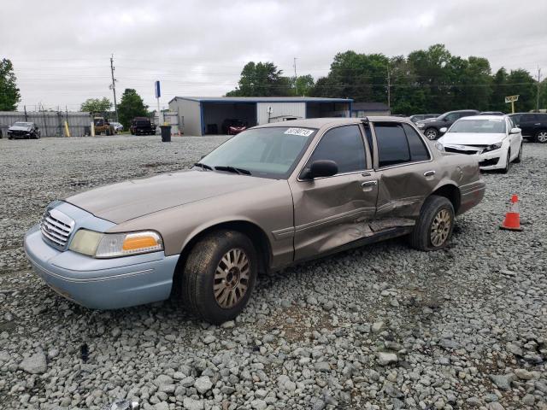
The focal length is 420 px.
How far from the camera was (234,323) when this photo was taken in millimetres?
3367

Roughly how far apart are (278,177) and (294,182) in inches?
6.1

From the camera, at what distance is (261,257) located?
360cm

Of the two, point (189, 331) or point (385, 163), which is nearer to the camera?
point (189, 331)

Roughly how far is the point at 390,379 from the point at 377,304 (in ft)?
3.49

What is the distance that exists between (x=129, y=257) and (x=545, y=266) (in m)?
4.23

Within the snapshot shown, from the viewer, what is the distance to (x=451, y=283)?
4.18 m

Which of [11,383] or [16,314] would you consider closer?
[11,383]

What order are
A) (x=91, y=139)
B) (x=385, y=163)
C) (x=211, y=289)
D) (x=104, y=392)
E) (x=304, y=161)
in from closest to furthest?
(x=104, y=392), (x=211, y=289), (x=304, y=161), (x=385, y=163), (x=91, y=139)

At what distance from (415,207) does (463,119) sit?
9.60 meters

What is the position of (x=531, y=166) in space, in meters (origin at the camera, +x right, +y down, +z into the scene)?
(7.61, -1.12, 12.47)

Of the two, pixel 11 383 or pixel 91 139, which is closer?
pixel 11 383

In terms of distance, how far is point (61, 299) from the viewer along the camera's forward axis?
147 inches

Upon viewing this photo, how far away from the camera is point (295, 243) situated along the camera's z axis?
3646 millimetres

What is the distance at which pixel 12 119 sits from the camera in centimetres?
3978

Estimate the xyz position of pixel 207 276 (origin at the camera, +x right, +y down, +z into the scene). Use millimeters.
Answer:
(-482, 520, 3076)

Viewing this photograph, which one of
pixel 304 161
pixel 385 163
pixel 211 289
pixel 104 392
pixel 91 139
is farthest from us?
pixel 91 139

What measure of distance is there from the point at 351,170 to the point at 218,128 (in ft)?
139

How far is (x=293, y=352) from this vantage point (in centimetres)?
301

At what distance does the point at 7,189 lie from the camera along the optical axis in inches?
364

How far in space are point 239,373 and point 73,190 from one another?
753cm

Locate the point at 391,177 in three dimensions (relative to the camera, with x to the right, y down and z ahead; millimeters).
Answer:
(1241, -293, 4461)

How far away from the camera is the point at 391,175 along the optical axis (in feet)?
14.7
